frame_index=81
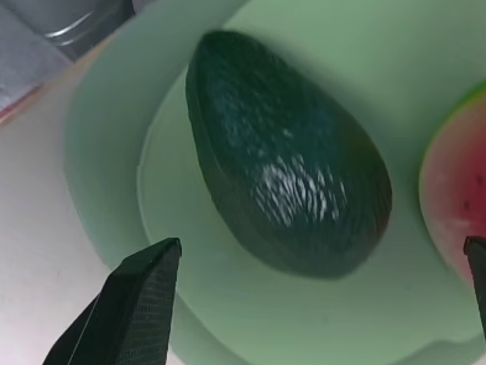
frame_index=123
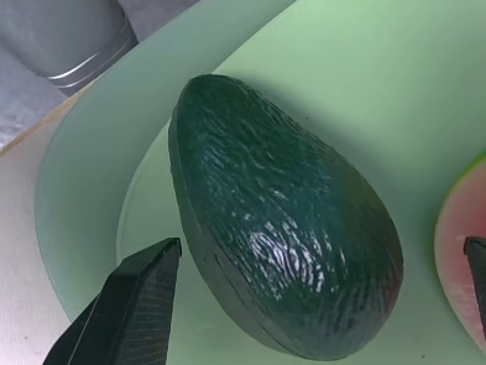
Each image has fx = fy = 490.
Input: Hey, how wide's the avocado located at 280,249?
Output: 2.2 inches
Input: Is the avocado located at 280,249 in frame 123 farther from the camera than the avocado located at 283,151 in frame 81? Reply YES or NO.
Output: NO
